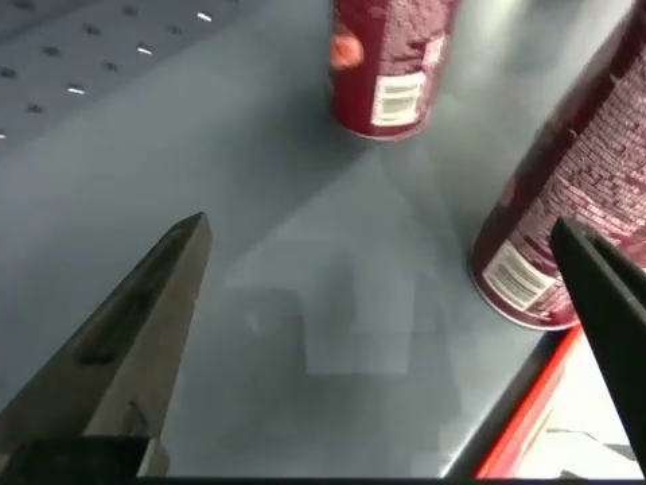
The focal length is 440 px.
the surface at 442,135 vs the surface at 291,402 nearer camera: the surface at 291,402
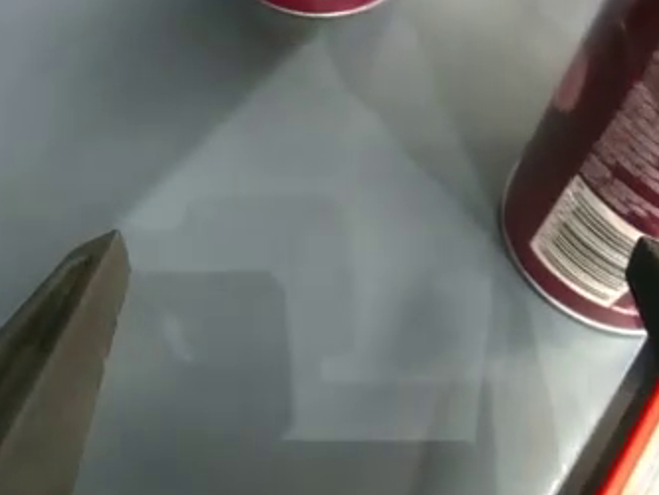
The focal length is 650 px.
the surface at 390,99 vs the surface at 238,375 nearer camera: the surface at 238,375
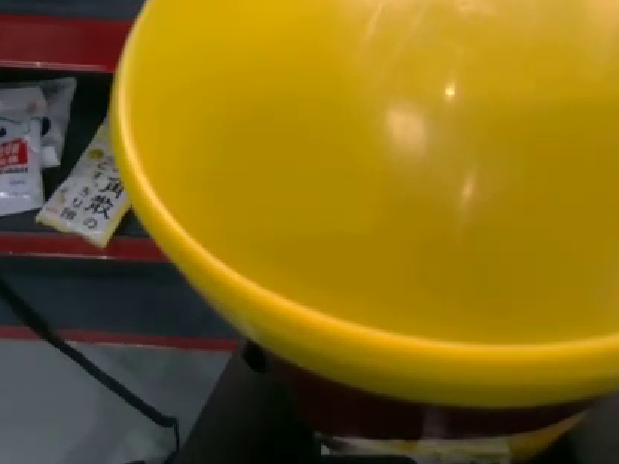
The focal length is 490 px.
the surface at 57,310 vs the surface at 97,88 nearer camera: the surface at 97,88
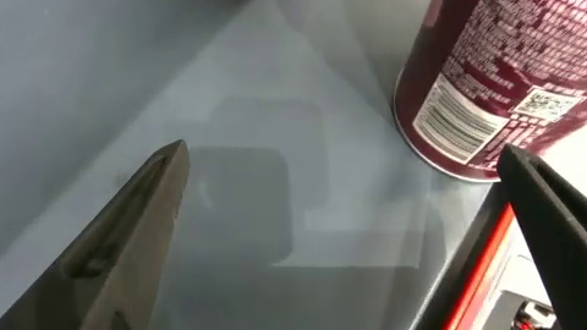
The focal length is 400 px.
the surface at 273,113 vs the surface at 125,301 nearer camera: the surface at 125,301
